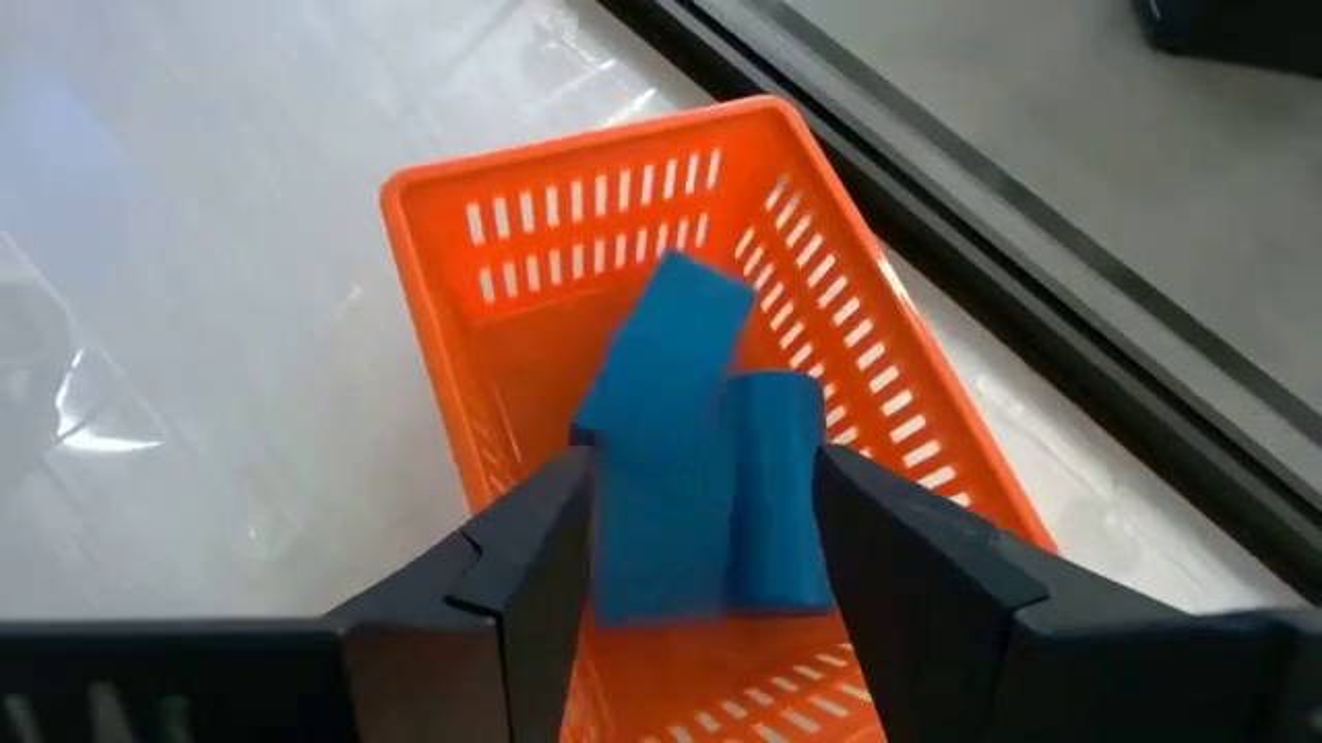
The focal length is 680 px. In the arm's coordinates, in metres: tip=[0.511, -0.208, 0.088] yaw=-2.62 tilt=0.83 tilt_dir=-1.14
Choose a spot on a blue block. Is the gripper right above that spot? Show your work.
Blue block: pixel (777, 564)
Going straight down, the gripper lands at: (677, 547)
Error right in the image ~ 0.025 m
Error up in the image ~ -0.002 m
Image right, in the arm's axes = (cos(yaw), sin(yaw)) = (cos(-2.62), sin(-2.62)) = (-0.867, -0.498)
Image up, in the arm's axes = (-sin(yaw), cos(yaw)) = (0.498, -0.867)
Move = error right * image right + error up * image up = 0.025 * (-0.867, -0.498) + (-0.002) * (0.498, -0.867) = (-0.023, -0.011) m
Target = tip + move = (0.511, -0.208) + (-0.023, -0.011) = (0.488, -0.219) m
Distance to move = sqrt((-0.023)**2 + (-0.011)**2) = 0.025 m
Lined up (within 0.02 m)? 0.025 >= 0.02, so no
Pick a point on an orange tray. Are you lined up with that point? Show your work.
Orange tray: pixel (533, 228)
Going straight down, the gripper lands at: (677, 547)
Error right in the image ~ -0.041 m
Error up in the image ~ 0.086 m
Image right, in the arm's axes = (cos(yaw), sin(yaw)) = (cos(-2.62), sin(-2.62)) = (-0.867, -0.498)
Image up, in the arm's axes = (-sin(yaw), cos(yaw)) = (0.498, -0.867)
Move = error right * image right + error up * image up = -0.041 * (-0.867, -0.498) + 0.086 * (0.498, -0.867) = (0.078, -0.054) m
Target = tip + move = (0.511, -0.208) + (0.078, -0.054) = (0.589, -0.262) m
Distance to move = sqrt(0.078**2 + (-0.054)**2) = 0.095 m
Lined up (within 0.02 m)? 0.095 >= 0.02, so no
